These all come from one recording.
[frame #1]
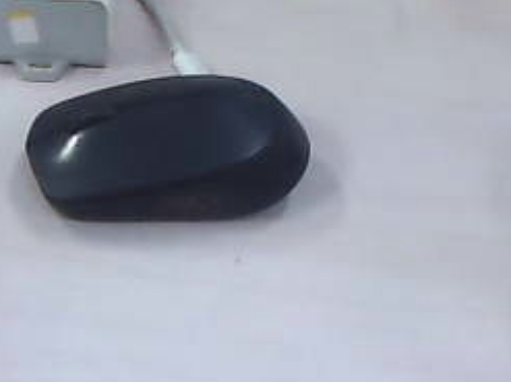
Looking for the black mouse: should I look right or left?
left
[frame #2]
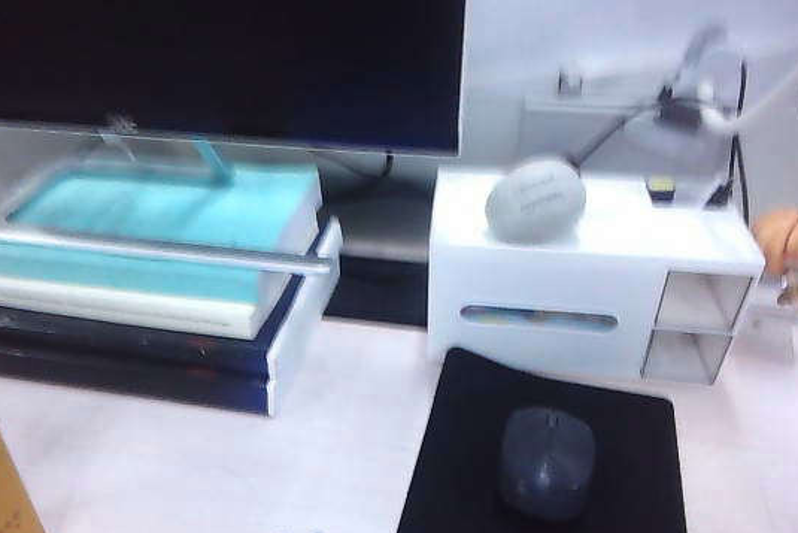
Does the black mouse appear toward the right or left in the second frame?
right
